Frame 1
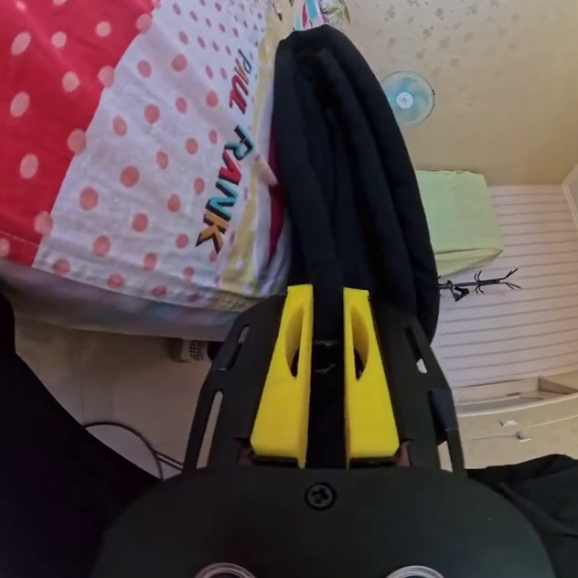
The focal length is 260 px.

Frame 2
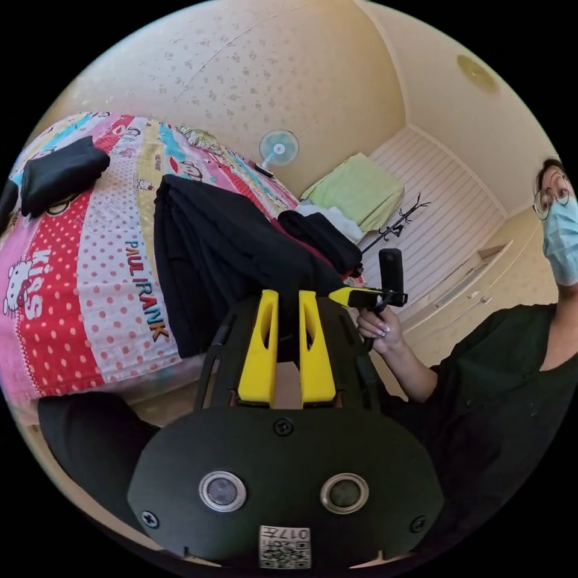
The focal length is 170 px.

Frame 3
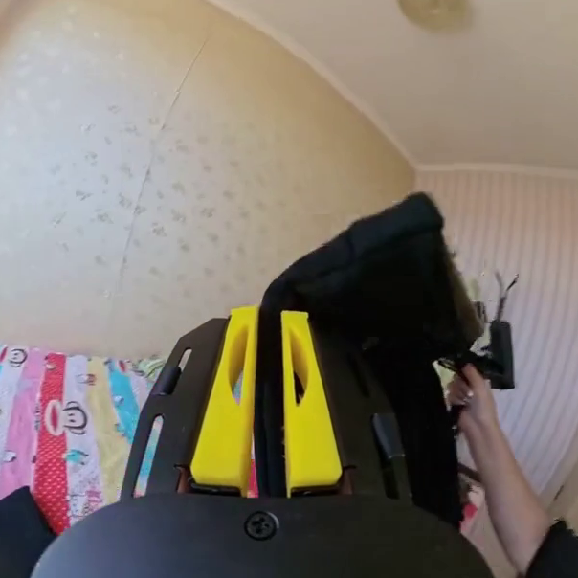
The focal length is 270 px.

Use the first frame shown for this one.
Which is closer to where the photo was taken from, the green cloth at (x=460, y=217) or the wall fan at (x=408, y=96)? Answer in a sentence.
Between the green cloth at (x=460, y=217) and the wall fan at (x=408, y=96), the one closer to the camera is the wall fan.

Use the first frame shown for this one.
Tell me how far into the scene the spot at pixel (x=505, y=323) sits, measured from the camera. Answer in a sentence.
The spot at pixel (x=505, y=323) sits 186 cm from the camera.

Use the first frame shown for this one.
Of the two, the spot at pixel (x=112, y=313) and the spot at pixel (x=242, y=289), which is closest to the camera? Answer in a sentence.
Of the spot at pixel (x=112, y=313) and the spot at pixel (x=242, y=289), the one in front from the camera's view is the spot at pixel (x=112, y=313).

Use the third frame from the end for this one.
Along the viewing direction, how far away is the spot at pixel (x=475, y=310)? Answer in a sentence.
The distance from the camera to the spot at pixel (x=475, y=310) is 201 cm.

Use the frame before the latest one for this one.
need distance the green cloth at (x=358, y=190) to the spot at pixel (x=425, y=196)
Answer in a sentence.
The green cloth at (x=358, y=190) and the spot at pixel (x=425, y=196) sit about 97 cm from each other.

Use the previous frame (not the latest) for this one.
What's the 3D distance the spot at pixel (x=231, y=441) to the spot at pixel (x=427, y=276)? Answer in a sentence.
The distance from the spot at pixel (x=231, y=441) to the spot at pixel (x=427, y=276) is 259 cm.

